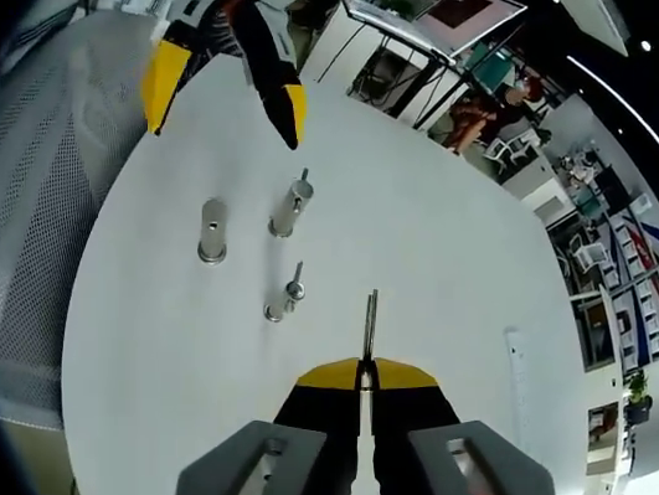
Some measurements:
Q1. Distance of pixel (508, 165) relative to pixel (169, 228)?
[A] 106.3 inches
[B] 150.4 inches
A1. B

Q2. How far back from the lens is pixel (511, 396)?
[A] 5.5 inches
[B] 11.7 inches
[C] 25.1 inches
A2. B

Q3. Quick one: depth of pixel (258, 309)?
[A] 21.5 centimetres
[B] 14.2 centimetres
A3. A

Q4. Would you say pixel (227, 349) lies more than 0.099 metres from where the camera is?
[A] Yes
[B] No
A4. A

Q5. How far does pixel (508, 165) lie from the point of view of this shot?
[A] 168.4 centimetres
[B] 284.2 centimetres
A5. B

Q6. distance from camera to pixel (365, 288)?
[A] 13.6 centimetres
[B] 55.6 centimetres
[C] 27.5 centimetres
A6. C

